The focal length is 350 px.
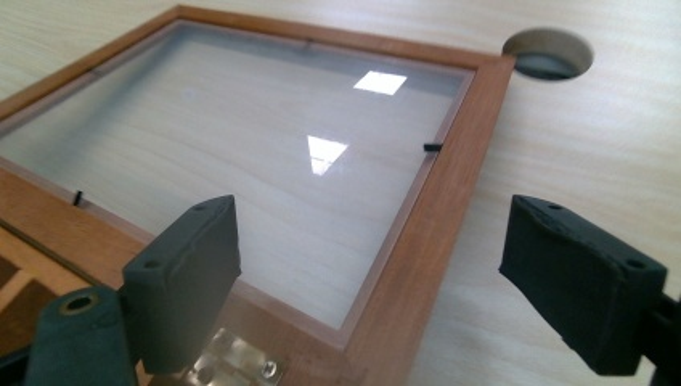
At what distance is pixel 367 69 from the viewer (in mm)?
227

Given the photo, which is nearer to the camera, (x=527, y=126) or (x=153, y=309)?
(x=153, y=309)

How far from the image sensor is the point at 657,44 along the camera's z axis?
7.92 inches

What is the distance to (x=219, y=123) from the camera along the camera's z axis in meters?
0.221

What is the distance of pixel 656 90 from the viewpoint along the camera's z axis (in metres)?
0.185

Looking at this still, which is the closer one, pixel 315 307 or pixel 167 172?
pixel 315 307

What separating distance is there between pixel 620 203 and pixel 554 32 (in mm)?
123

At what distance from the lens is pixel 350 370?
0.089 metres

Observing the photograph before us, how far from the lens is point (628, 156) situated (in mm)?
167

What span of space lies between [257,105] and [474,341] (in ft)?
0.588

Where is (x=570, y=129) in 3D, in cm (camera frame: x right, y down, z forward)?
(12.0, -3.3, 18.0)

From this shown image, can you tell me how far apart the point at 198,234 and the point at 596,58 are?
23.8 centimetres

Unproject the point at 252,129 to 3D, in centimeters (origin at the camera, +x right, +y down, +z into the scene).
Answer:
(-5.3, -3.9, 21.4)

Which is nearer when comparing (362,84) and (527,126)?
(527,126)

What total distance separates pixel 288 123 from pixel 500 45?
0.467ft

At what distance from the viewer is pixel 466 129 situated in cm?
15.7

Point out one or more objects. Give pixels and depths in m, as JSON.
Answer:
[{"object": "metal hinge", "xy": [233, 365], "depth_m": 0.081}]

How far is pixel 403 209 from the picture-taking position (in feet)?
0.567
